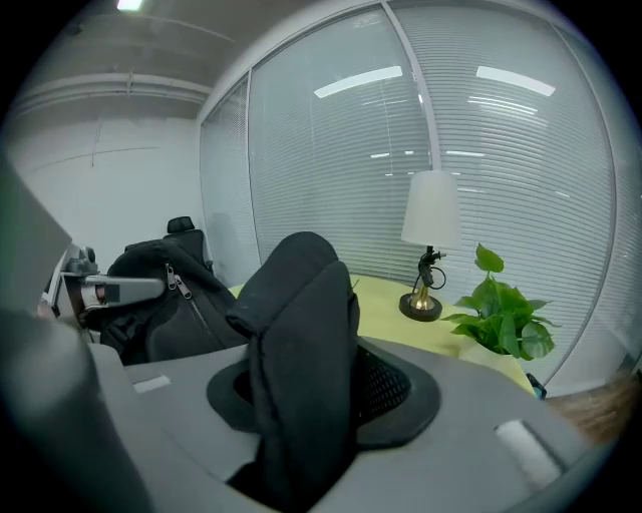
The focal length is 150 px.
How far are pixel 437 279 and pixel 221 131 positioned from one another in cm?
199.4

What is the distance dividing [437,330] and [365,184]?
0.592 m

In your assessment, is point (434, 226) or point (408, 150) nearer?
point (434, 226)

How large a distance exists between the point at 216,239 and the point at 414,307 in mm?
1843

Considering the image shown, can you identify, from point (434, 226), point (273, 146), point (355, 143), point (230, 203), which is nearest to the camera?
point (434, 226)

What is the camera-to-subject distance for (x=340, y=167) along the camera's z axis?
2.093 feet

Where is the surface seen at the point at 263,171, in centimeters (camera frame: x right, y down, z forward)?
(-38.1, -56.3, 88.2)

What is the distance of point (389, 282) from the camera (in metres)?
0.622

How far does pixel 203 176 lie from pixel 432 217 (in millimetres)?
2154

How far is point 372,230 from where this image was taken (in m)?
0.643

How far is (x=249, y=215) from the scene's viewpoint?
1.055 m

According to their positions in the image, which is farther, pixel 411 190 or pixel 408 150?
pixel 408 150

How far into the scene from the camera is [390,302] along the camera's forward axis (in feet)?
1.567

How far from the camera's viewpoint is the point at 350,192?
0.648m

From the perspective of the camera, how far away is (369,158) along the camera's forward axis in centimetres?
56.3

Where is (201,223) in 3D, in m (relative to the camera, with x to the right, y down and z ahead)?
(-1.525, -0.426, 1.605)

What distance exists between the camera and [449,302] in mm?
524

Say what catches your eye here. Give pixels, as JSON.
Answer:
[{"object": "padded black strap", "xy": [300, 330]}]
